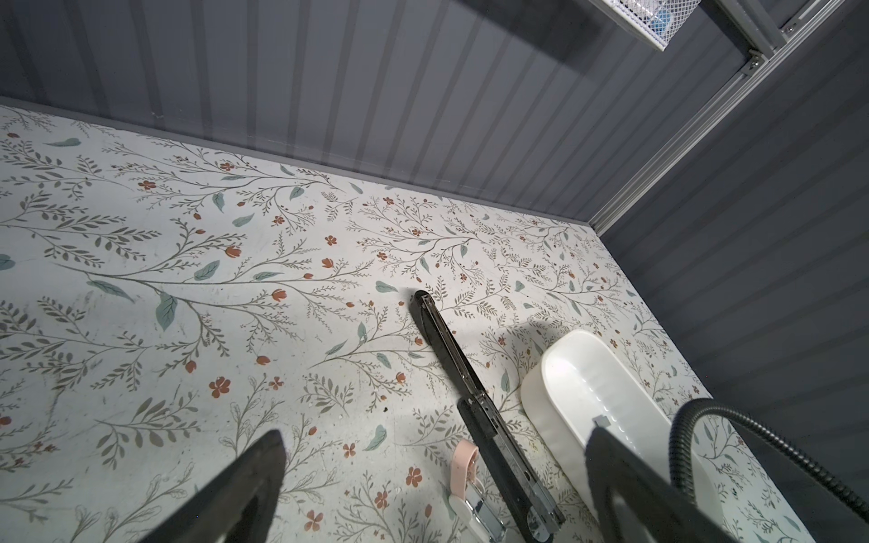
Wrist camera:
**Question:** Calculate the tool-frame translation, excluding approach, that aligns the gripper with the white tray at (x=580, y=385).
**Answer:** The gripper should go 22.7cm right and 26.7cm down.

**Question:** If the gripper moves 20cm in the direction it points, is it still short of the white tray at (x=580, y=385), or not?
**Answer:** Yep

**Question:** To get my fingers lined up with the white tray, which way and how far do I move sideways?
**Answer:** About 22.7cm right, I think.

